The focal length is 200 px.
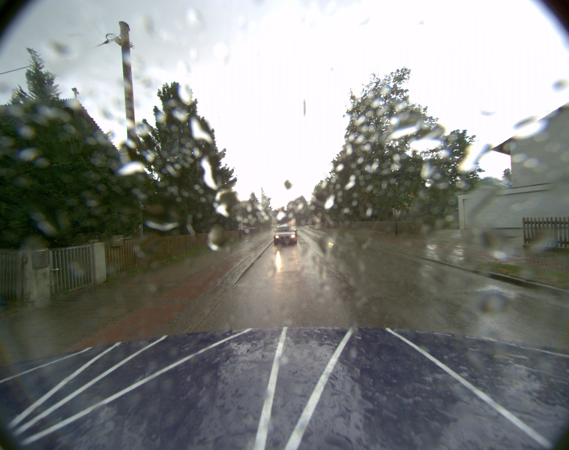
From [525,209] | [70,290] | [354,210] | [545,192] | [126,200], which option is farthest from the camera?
[354,210]

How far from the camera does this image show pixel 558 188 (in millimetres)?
11164

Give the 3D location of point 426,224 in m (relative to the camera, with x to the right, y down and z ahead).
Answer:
(11.21, -0.20, 15.93)

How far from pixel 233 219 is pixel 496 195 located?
19640mm

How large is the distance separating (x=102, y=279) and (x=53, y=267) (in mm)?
1202

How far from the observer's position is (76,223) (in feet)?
16.1

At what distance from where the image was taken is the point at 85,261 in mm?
4945

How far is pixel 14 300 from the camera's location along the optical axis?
3.71 m

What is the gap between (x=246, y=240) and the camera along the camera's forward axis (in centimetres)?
2071

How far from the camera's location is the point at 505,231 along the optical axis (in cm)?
1304

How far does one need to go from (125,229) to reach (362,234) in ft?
60.3

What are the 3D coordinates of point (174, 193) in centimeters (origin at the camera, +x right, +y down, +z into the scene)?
(-694, -208, 1249)

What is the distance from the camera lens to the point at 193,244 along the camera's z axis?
34.9 feet

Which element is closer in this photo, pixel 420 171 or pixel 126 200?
pixel 126 200

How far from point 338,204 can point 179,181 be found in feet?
74.2

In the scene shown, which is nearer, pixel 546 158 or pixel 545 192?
pixel 545 192

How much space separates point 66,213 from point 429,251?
1283 centimetres

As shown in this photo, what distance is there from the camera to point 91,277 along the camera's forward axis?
5.06 meters

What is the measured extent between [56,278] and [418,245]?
46.0 feet

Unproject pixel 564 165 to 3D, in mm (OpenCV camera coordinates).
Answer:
(20240, -4502, 14522)

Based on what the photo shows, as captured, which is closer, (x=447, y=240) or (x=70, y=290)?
(x=70, y=290)

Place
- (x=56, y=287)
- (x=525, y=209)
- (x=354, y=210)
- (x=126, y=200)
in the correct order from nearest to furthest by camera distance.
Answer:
1. (x=56, y=287)
2. (x=126, y=200)
3. (x=525, y=209)
4. (x=354, y=210)

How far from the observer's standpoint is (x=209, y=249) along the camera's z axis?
12.2 metres
